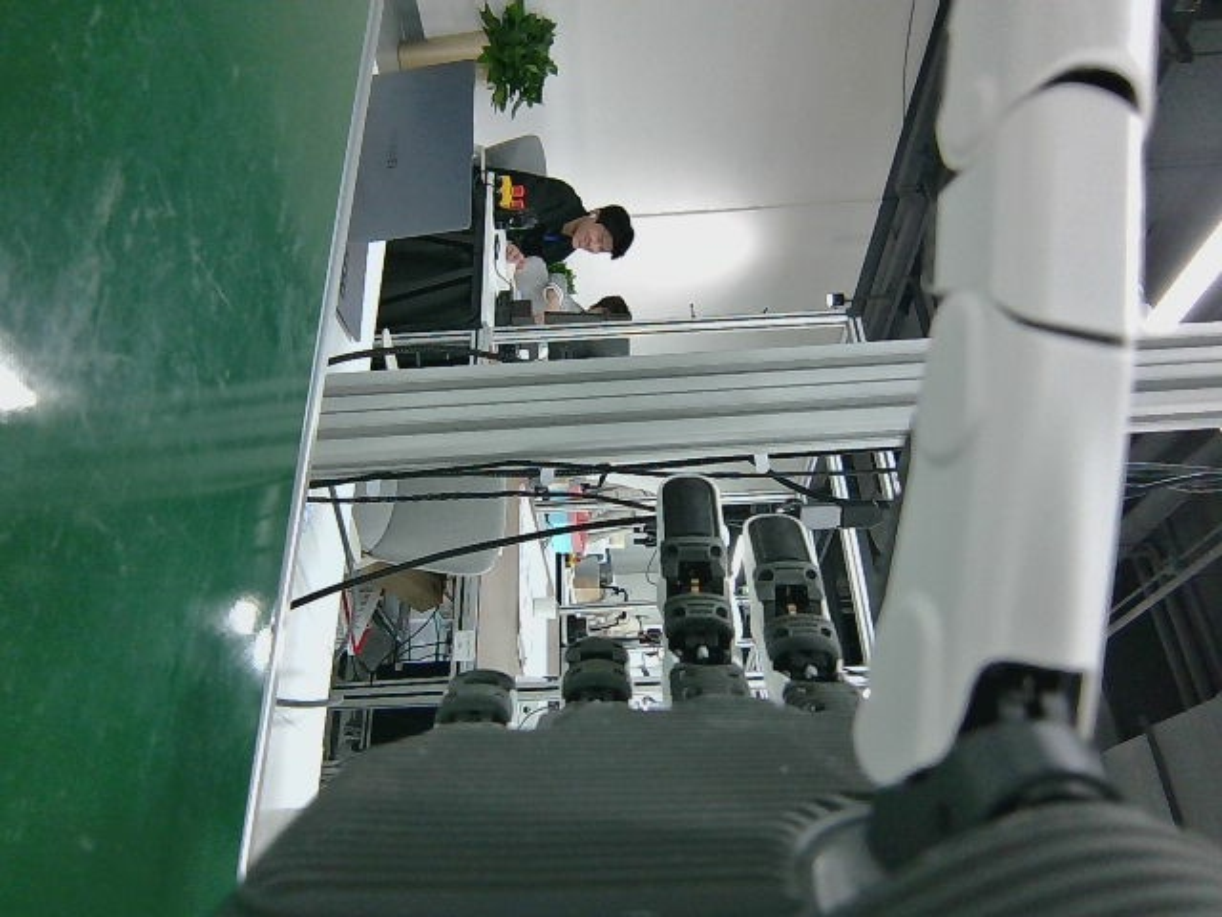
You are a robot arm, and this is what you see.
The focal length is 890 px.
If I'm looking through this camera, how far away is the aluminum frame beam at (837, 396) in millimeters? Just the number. 544
